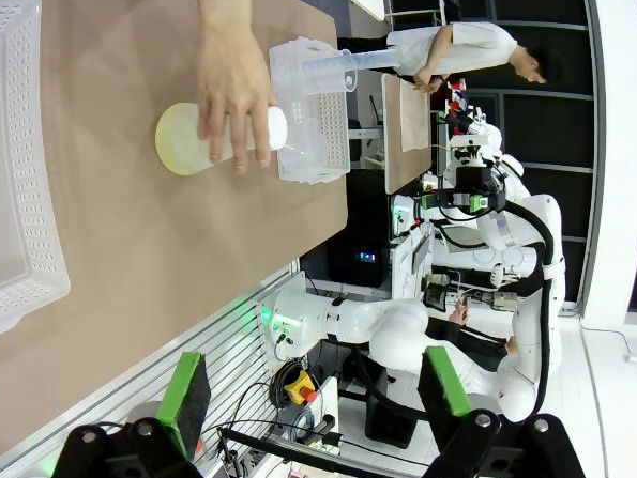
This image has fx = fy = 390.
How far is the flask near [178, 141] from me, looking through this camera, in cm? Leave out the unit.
48.3

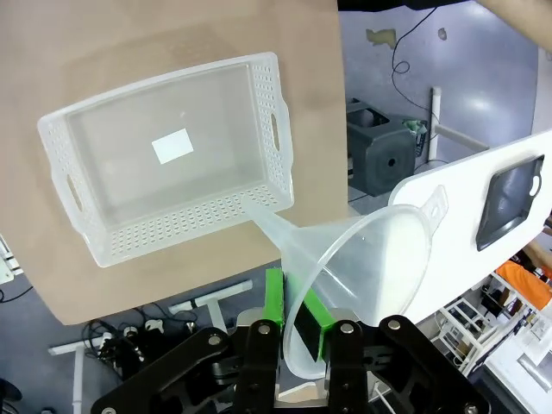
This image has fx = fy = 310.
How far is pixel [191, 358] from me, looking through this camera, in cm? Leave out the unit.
9.2

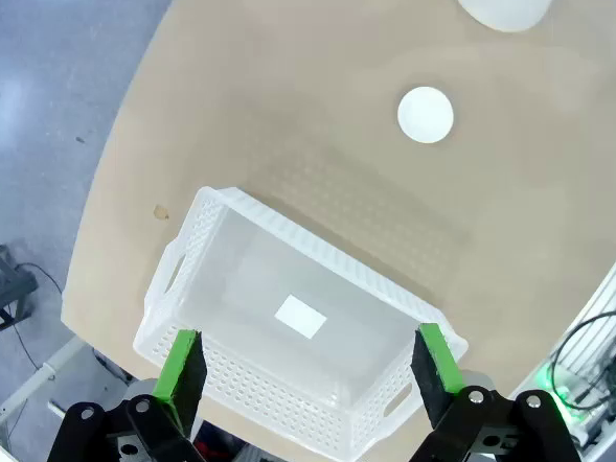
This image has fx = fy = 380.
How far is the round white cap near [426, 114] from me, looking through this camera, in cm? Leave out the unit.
34.0

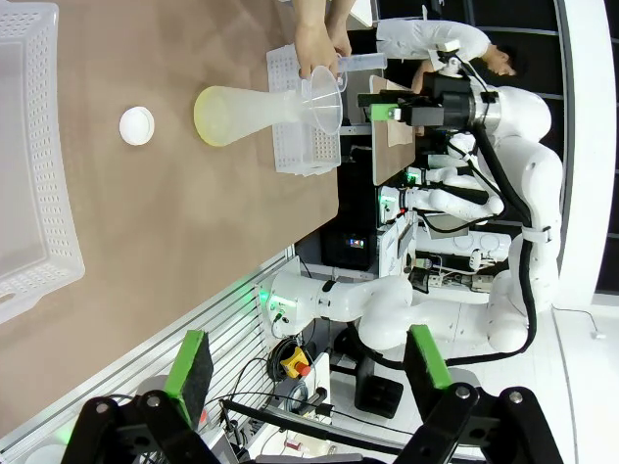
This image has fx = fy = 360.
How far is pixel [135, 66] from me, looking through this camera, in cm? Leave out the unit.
41.6

